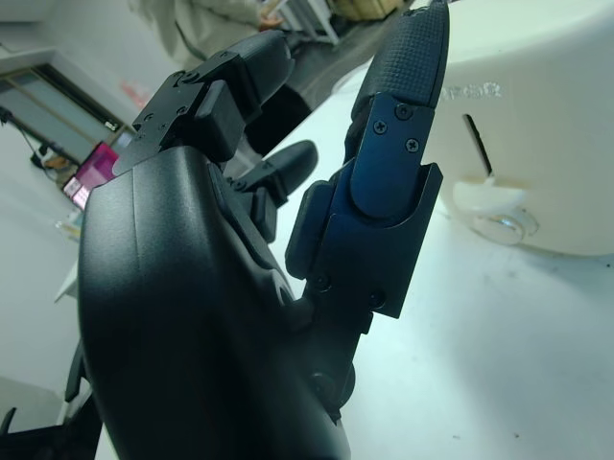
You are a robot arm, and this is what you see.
**Question:** distance camera the surface at (92, 34)
a) 2.75 m
b) 12.97 m
c) 5.97 m
**Answer:** a

**Question:** distance camera the surface at (103, 100)
a) 2.99 m
b) 0.99 m
c) 1.72 m
**Answer:** a

**Question:** distance camera the surface at (594, 428)
a) 0.12 m
b) 0.43 m
c) 0.23 m
d) 0.07 m
**Answer:** a

**Question:** distance camera the surface at (37, 76)
a) 4.22 m
b) 2.70 m
**Answer:** b

**Question:** distance camera the surface at (332, 56)
a) 2.45 m
b) 4.82 m
**Answer:** a

**Question:** distance camera the surface at (335, 39)
a) 2.57 m
b) 9.16 m
c) 4.85 m
**Answer:** a

